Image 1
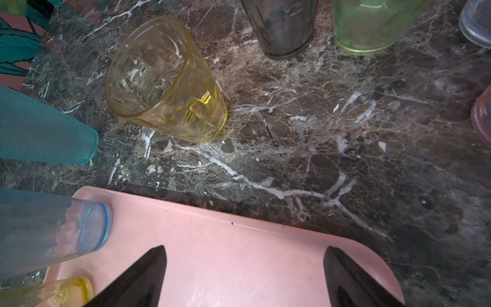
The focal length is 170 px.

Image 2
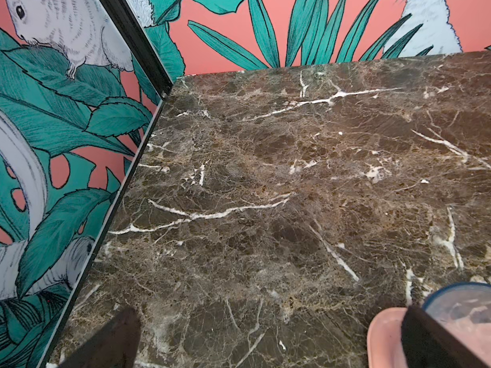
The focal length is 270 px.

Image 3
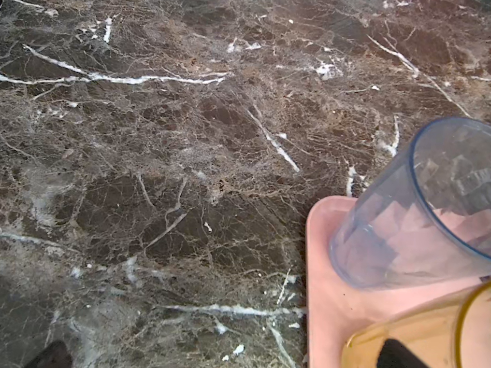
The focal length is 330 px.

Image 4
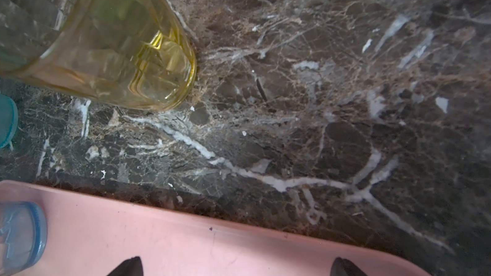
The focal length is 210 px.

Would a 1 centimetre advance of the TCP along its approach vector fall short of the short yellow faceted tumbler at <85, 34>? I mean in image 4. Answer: Yes
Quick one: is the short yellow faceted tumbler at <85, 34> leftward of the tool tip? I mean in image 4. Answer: Yes
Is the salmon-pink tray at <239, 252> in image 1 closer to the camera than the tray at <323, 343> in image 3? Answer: Yes
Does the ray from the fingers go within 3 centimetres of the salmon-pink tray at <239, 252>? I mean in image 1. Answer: No
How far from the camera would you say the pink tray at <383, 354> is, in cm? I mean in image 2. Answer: 26.7
